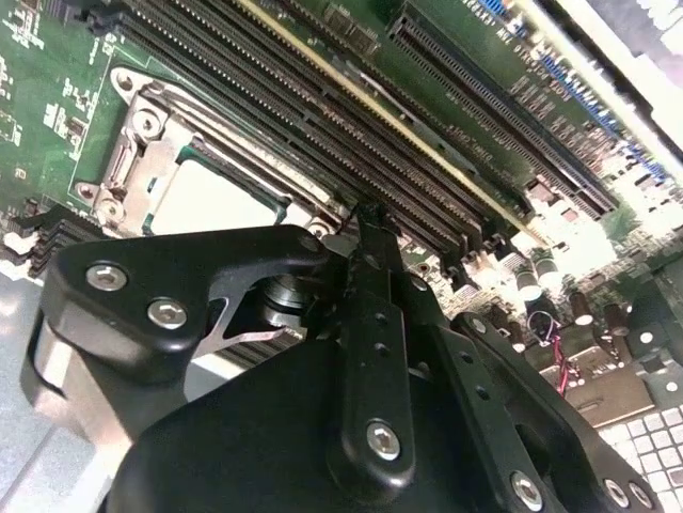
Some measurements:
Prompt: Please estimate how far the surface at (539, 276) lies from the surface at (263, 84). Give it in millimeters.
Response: around 118 mm

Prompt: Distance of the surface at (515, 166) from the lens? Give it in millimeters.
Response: around 137 mm

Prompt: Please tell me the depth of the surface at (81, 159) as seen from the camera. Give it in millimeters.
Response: around 160 mm

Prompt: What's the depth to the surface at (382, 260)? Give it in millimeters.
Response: around 122 mm

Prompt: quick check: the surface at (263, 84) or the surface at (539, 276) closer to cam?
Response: the surface at (263, 84)

